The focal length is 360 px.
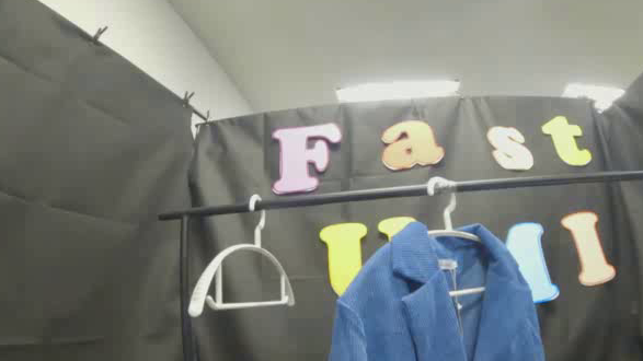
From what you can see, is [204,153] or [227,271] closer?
[227,271]

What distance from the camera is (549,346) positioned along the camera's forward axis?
2.639 feet

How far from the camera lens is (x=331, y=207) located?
1248 mm

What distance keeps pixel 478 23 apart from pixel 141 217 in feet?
8.190

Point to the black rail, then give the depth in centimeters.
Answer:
(412,189), 54.8 centimeters

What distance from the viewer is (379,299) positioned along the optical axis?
1.249 feet

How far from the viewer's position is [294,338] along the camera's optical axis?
0.994 metres

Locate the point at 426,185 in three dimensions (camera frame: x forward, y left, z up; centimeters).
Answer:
(54.0, -16.7, -0.6)

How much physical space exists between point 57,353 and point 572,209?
1634 millimetres

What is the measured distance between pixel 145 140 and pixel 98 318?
30.27 inches

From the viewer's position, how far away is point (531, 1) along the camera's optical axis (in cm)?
174.8

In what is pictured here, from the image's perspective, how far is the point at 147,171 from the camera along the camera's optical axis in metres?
1.190

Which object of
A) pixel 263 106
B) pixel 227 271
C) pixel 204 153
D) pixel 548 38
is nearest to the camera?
pixel 227 271

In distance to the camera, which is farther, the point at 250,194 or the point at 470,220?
the point at 250,194

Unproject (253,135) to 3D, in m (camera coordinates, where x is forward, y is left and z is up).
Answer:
(1.521, 0.298, 0.233)

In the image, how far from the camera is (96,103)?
1.018 metres

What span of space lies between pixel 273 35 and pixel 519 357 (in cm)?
274.4

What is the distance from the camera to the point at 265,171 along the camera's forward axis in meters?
1.411

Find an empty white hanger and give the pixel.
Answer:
(242, 277)
